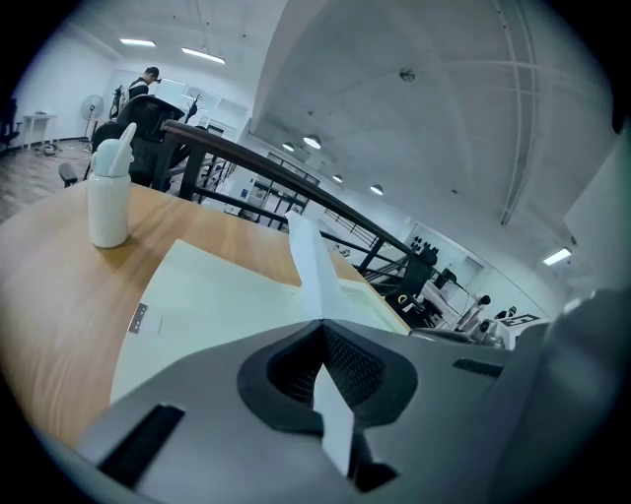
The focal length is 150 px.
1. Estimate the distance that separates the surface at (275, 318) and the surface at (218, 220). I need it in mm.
388
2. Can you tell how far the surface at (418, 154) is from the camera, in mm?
3170
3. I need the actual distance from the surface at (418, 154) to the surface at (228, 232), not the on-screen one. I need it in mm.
4828
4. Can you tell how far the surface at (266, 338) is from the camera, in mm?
78
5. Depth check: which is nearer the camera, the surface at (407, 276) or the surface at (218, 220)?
surface at (218, 220)
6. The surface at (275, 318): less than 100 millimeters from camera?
No
